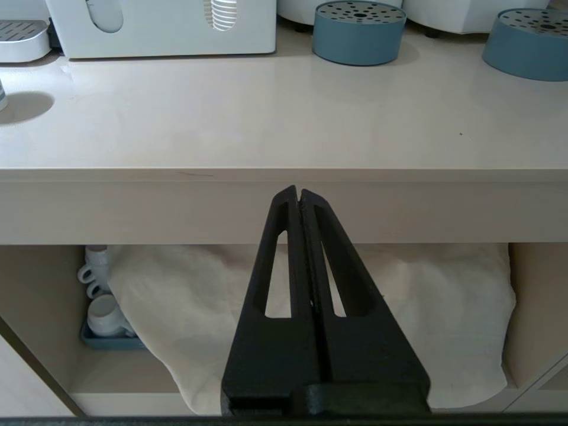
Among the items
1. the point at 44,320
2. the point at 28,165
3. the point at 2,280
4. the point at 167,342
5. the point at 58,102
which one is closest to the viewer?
the point at 28,165

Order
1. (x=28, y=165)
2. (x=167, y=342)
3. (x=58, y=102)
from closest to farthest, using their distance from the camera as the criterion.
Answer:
(x=28, y=165) < (x=58, y=102) < (x=167, y=342)

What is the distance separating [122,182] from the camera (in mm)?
333

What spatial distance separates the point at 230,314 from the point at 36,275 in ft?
1.004

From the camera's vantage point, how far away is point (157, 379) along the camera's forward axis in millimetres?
676

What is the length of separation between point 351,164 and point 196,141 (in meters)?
0.144

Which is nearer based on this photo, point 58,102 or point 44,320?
point 58,102

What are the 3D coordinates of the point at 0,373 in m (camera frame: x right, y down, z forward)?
(-0.428, 0.243, 0.553)

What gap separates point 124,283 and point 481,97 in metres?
0.589

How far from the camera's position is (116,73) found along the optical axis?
46.3 cm

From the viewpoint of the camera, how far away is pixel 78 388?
2.155 feet

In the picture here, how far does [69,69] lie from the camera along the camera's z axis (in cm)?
47.1

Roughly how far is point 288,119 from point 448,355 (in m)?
0.539

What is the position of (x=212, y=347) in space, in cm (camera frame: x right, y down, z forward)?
(-12.6, 23.5, 66.7)

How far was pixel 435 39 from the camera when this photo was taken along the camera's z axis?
582 mm

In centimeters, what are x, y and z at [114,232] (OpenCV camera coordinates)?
(-17.1, 2.0, 38.0)

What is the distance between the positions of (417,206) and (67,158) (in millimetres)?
325

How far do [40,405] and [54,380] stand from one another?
0.070 meters

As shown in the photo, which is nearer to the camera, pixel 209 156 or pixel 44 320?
pixel 209 156

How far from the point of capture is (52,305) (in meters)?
0.602

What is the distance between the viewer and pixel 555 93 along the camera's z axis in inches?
17.93

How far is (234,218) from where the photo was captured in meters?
0.371

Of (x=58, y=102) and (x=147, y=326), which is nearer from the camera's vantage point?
(x=58, y=102)
